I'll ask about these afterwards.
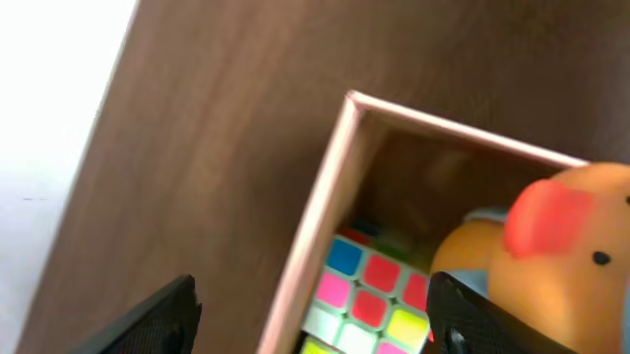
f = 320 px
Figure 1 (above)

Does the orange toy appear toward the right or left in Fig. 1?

right

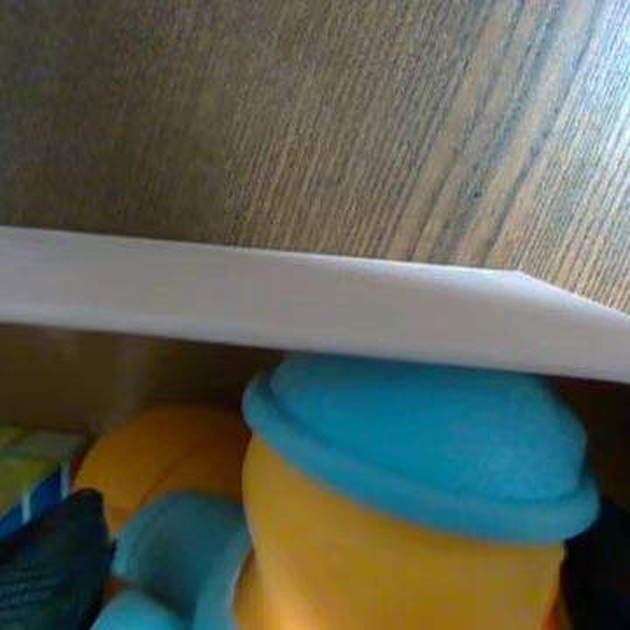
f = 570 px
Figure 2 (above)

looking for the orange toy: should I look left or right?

left

